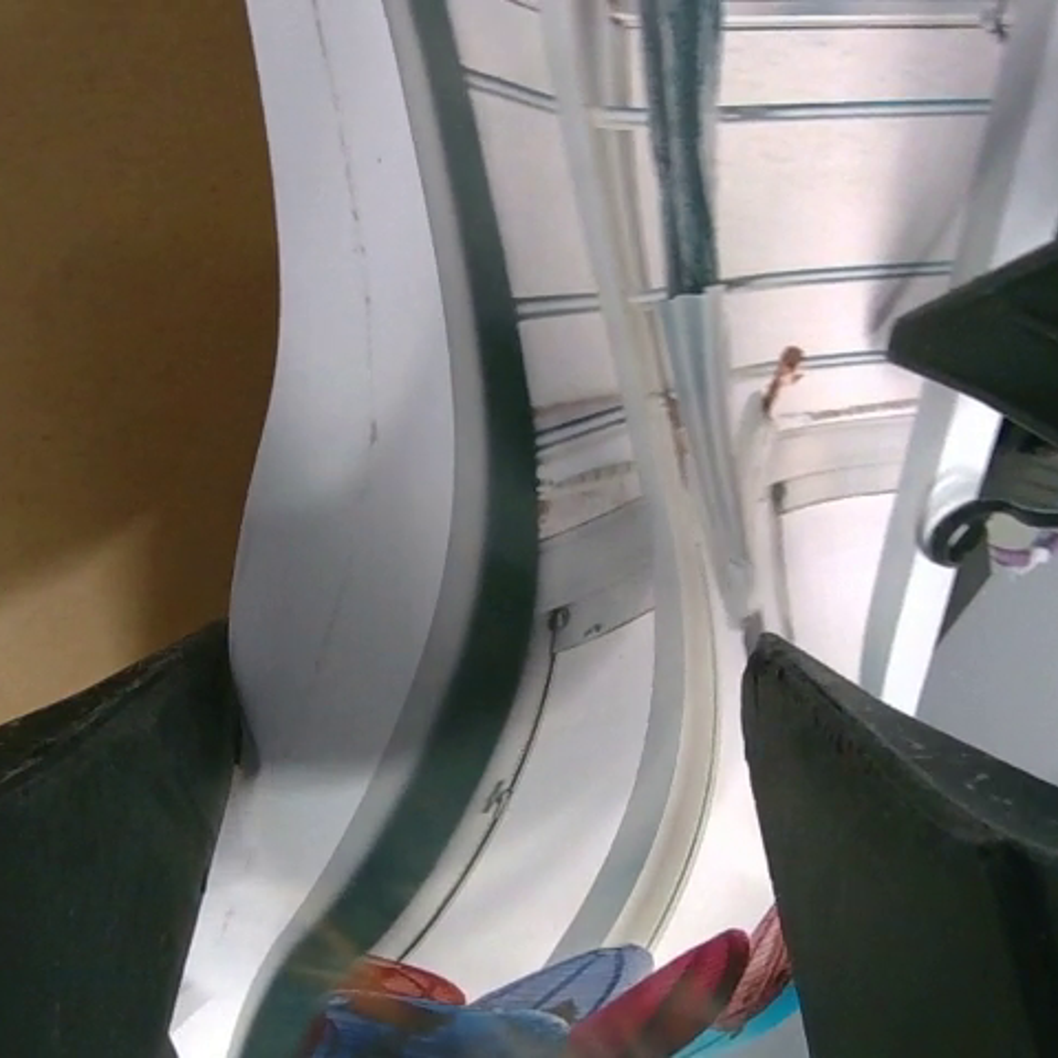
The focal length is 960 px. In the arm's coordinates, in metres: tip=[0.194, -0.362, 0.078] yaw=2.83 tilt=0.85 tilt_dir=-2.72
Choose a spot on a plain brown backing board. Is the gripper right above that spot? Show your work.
Plain brown backing board: pixel (84, 203)
Going straight down, the gripper lands at: (307, 538)
Error right in the image ≈ -0.034 m
Error up in the image ≈ 0.065 m
Image right, in the arm's axes = (cos(yaw), sin(yaw)) = (cos(2.83), sin(2.83)) = (-0.952, 0.307)
Image up, in the arm's axes = (-sin(yaw), cos(yaw)) = (-0.307, -0.952)
Move = error right × image right + error up × image up = -0.034 × (-0.952, 0.307) + 0.065 × (-0.307, -0.952) = (0.012, -0.072) m
Goal = tip + move = (0.194, -0.362) + (0.012, -0.072) = (0.206, -0.434) m
Distance to move = √(0.012² + (-0.072)²) = 0.073 m
Lined up (within 0.02 m)? 0.073 ≥ 0.02, so no
